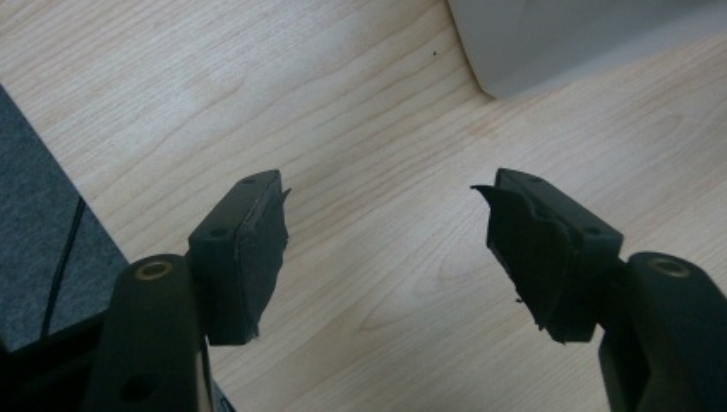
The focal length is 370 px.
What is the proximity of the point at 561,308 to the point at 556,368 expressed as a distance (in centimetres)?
14.7

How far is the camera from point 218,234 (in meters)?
0.077

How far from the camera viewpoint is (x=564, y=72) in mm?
136

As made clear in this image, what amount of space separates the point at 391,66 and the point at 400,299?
117mm

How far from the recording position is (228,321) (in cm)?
7.9

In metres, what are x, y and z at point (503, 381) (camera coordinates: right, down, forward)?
(0.074, 0.093, 0.194)

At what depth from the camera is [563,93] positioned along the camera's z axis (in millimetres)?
194

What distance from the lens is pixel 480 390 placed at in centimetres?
19.3

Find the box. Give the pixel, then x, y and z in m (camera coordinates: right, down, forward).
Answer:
(564, 43), at (0.066, -0.052, 0.119)

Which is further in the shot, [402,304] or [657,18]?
[402,304]

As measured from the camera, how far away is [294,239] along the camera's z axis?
0.595 ft

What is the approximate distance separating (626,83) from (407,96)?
0.121 m

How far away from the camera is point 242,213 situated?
0.084 meters

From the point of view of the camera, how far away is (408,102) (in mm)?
185

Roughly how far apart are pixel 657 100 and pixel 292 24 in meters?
0.197

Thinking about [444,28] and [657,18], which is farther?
[444,28]

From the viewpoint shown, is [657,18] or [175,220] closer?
[657,18]

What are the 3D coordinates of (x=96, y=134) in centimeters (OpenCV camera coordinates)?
(-12.3, -3.3, 17.0)
